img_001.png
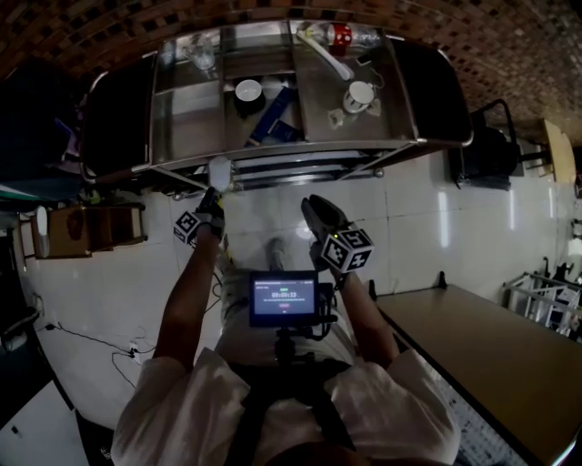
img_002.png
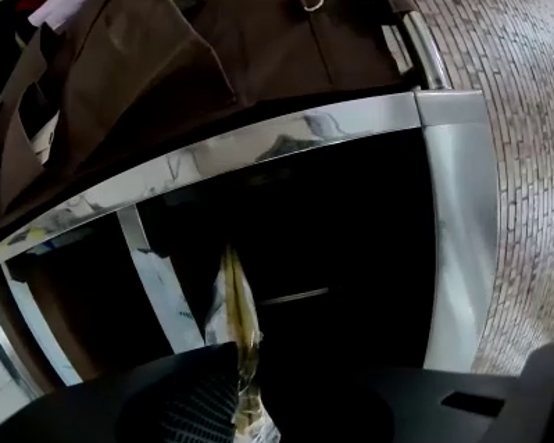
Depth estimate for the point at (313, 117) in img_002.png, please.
4.9 in
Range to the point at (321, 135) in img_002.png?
5.0 in
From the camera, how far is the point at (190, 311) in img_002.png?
7.1 in
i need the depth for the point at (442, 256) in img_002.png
5.8 in
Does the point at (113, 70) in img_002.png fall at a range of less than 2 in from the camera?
no
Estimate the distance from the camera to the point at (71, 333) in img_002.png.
8.9 in
